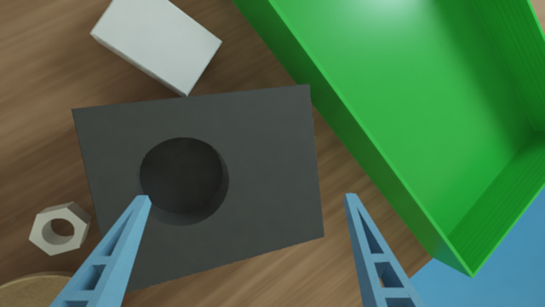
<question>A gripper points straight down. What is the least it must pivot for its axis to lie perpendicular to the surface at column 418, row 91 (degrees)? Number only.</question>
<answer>0</answer>
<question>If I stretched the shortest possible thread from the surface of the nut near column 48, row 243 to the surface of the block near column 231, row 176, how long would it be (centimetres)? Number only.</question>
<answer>1.6</answer>
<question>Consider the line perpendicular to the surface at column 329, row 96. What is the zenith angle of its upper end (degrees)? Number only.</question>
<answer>90</answer>
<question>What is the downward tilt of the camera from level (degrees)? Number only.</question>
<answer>70</answer>
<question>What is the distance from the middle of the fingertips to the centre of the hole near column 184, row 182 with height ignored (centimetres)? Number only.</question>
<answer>2.1</answer>
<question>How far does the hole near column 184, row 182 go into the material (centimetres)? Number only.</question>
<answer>2.2</answer>
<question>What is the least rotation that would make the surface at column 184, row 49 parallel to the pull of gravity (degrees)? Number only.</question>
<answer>90</answer>
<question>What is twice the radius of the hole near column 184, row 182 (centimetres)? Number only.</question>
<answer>4.8</answer>
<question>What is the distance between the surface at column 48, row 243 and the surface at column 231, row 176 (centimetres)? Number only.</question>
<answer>11.4</answer>
